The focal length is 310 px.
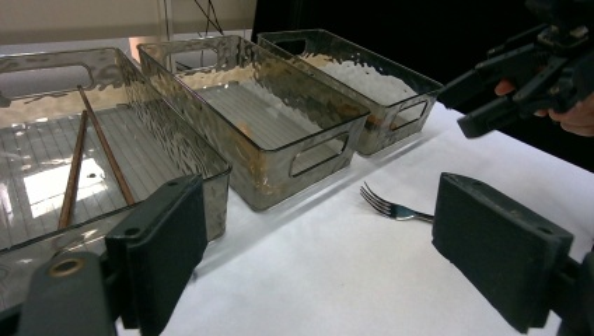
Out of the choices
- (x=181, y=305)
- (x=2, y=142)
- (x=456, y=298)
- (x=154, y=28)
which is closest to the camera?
(x=181, y=305)

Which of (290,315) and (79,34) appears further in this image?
(79,34)

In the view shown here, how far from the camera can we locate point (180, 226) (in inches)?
3.06

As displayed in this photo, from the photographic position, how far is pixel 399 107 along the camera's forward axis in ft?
1.22

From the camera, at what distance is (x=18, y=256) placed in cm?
15.4

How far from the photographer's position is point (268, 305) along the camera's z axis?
22.8 cm

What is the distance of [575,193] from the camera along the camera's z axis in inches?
16.41

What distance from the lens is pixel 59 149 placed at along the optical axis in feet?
1.04

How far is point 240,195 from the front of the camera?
308 mm

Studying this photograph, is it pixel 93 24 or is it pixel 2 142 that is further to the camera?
pixel 93 24

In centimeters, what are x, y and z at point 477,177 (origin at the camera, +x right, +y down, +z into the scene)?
(24.3, 1.1, 40.8)

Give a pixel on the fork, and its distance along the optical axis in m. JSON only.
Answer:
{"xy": [391, 206], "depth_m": 0.333}

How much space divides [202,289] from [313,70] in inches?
12.11

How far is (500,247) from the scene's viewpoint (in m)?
0.07

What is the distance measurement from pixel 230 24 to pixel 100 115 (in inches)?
54.37

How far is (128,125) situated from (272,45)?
237 millimetres

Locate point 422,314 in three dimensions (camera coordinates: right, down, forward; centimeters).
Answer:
(10.1, 11.7, 24.3)

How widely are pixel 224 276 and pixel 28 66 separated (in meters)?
0.30
